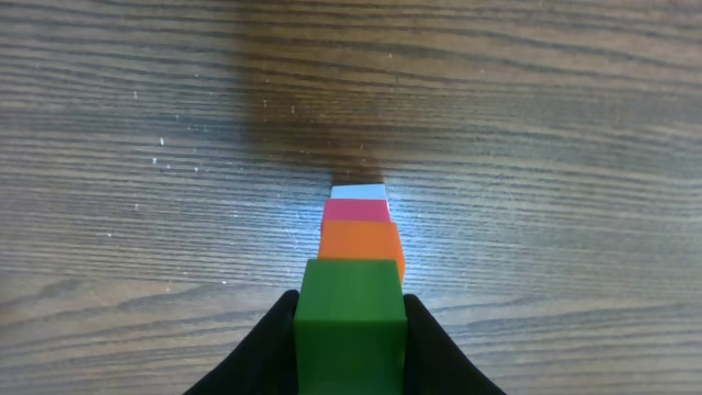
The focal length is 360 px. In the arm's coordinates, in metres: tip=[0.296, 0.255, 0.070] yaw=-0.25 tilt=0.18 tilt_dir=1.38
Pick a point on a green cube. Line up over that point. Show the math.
Green cube: at (350, 336)
Where the gripper would land: (350, 311)
Offset right in the image ≈ 0.000 m
Offset up in the image ≈ 0.008 m (measured in the arm's xy plane; from this camera angle, the point appears below the landing spot)
Image right, in the arm's axes = (cos(yaw), sin(yaw)) = (cos(-0.25), sin(-0.25)) = (0.969, -0.247)
Image up, in the arm's axes = (-sin(yaw), cos(yaw)) = (0.247, 0.969)
Move = offset right · image right + offset up · image up = 0.000 · (0.969, -0.247) + 0.008 · (0.247, 0.969) = (0.002, 0.008) m
Target = tip + move = (0.296, 0.255) + (0.002, 0.008) = (0.298, 0.263) m
Distance to move = √(0.002² + 0.008²) = 0.008 m
Lined up before the move (within 0.02 m)? 0.008 < 0.02, so yes
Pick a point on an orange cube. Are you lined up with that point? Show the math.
Orange cube: at (362, 238)
Where the gripper would land: (350, 311)
Offset right in the image ≈ 0.003 m
Offset up in the image ≈ 0.014 m
Image right, in the arm's axes = (cos(yaw), sin(yaw)) = (cos(-0.25), sin(-0.25)) = (0.969, -0.247)
Image up, in the arm's axes = (-sin(yaw), cos(yaw)) = (0.247, 0.969)
Move = offset right · image right + offset up · image up = 0.003 · (0.969, -0.247) + 0.014 · (0.247, 0.969) = (0.006, 0.013) m
Target = tip + move = (0.296, 0.255) + (0.006, 0.013) = (0.302, 0.268) m
Distance to move = √(0.006² + 0.013²) = 0.014 m
Lined up (within 0.02 m)? 0.014 < 0.02, so yes
